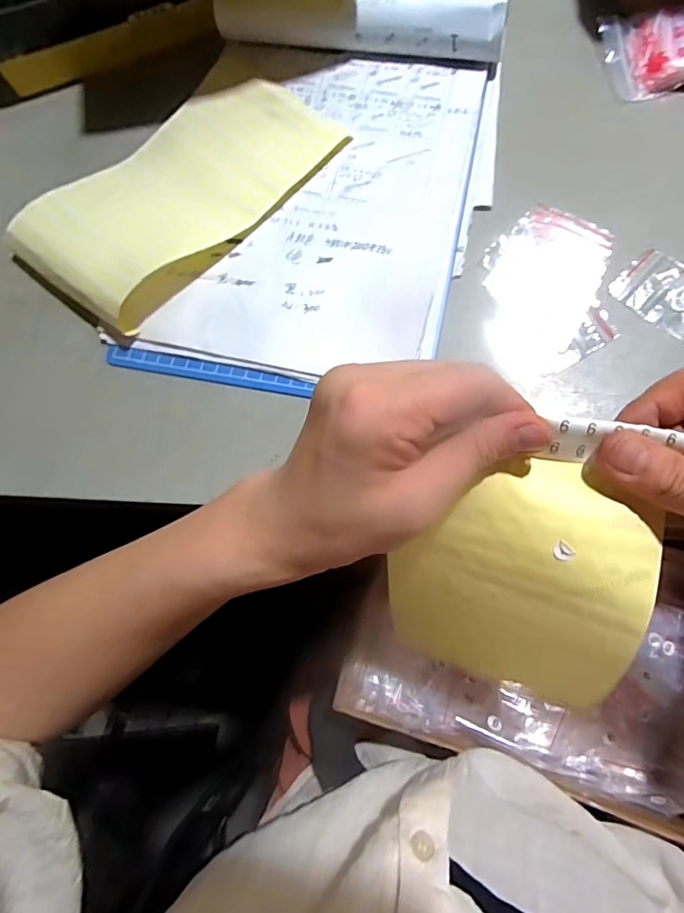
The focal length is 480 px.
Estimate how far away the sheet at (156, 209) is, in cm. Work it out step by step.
Edges: (56, 289), (286, 89)
Physical size ≈ 21.1 cm
Size in the image = √((286 − 56)² + (289 − 89)²) = 305 px
Depth = focal length × physical size ÷ size in the image = 480 × 21.1 ÷ 305 = 33.2 cm
